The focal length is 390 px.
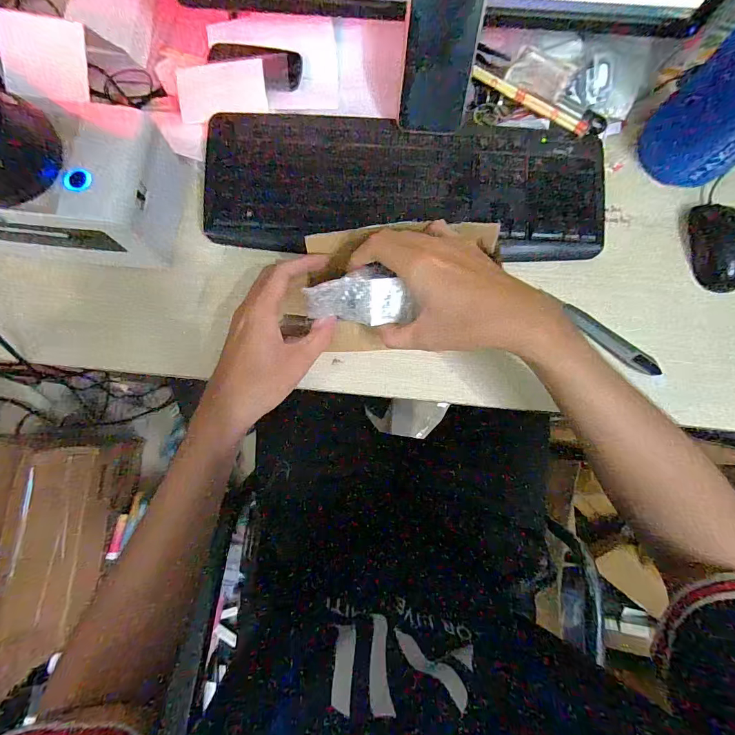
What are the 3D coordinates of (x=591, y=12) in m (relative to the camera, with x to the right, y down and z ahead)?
(0.249, -0.394, 0.427)

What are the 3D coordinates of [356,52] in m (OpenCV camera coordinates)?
(-0.012, -0.370, 0.450)

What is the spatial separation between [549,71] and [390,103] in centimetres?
17.5

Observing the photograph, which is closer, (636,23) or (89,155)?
(89,155)

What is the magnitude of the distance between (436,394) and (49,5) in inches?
27.21

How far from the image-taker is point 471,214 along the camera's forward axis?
439 mm

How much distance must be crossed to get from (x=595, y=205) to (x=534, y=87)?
0.486 feet

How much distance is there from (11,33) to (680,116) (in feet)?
2.228

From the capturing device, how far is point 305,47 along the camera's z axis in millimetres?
448

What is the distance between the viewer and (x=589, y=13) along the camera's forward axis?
1.406ft

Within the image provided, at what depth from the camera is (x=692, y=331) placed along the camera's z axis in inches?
18.44

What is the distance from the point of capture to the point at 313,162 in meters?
0.434

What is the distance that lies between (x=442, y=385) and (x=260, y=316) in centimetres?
21.2

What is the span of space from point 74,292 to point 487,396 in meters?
0.456

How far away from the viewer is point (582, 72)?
44.0 centimetres

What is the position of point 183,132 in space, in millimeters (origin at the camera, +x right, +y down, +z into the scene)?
(-215, -277, 452)

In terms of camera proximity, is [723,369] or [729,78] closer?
[729,78]

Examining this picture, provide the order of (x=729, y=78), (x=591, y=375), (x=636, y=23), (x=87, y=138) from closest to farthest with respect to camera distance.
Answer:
(x=591, y=375)
(x=87, y=138)
(x=729, y=78)
(x=636, y=23)

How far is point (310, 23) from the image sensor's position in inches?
17.49

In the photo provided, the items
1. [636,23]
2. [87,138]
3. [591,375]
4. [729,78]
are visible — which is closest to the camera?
[591,375]

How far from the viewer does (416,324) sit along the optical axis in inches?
12.82

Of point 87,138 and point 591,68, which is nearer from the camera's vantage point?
point 87,138

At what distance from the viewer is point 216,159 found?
42.1 centimetres
